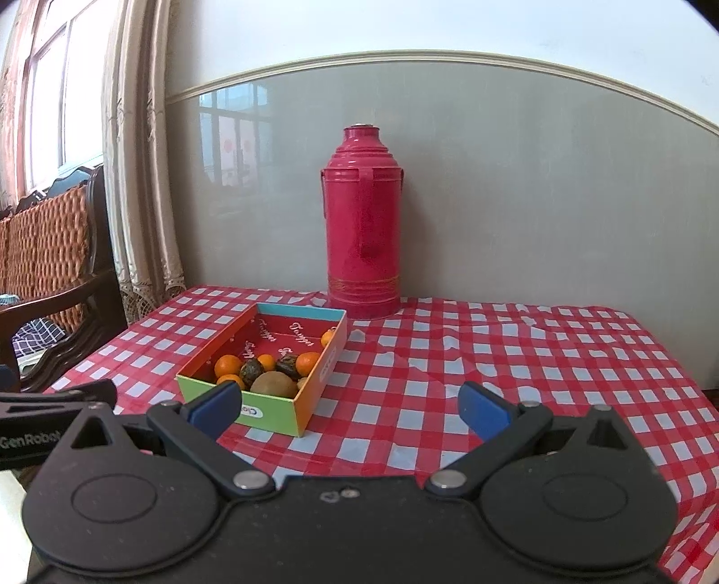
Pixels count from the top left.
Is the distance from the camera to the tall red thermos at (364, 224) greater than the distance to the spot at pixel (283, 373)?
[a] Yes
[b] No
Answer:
a
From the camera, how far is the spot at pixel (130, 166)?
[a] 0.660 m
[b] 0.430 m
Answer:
a
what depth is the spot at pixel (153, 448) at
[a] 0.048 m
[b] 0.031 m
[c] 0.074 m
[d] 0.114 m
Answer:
c
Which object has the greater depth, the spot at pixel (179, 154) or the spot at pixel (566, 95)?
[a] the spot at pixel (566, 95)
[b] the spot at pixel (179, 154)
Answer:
b
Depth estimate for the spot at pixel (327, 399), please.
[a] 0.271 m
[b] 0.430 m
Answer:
b
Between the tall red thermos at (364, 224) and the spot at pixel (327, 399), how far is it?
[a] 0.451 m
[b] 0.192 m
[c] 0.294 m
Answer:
c
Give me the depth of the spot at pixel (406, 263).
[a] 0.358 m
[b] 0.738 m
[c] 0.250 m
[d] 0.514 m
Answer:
b
